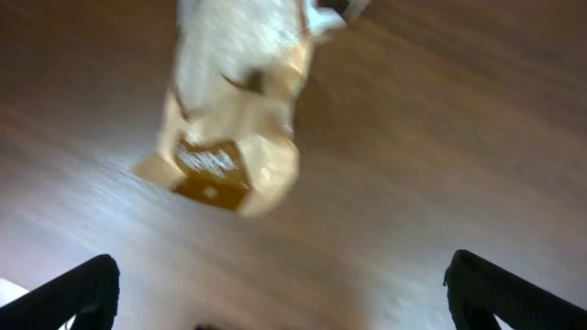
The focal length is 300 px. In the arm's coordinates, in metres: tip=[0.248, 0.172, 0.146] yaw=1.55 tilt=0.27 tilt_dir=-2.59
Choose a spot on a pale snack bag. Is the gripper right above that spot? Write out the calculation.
Pale snack bag: pixel (223, 161)
Where the gripper would land: (322, 164)
Gap right in the picture ≈ -0.062 m
Gap up in the picture ≈ 0.012 m
Picture right, in the arm's axes = (cos(yaw), sin(yaw)) = (cos(1.55), sin(1.55)) = (0.021, 1.000)
Picture up, in the arm's axes = (-sin(yaw), cos(yaw)) = (-1.000, 0.021)
Move = gap right * picture right + gap up * picture up = -0.062 * (0.021, 1.000) + 0.012 * (-1.000, 0.021) = (-0.013, -0.062) m
Target = tip + move = (0.248, 0.172) + (-0.013, -0.062) = (0.235, 0.110) m
Length of the move = sqrt((-0.013)^2 + (-0.062)^2) = 0.063 m
Lined up (within 0.02 m)? 0.063 >= 0.02, so no
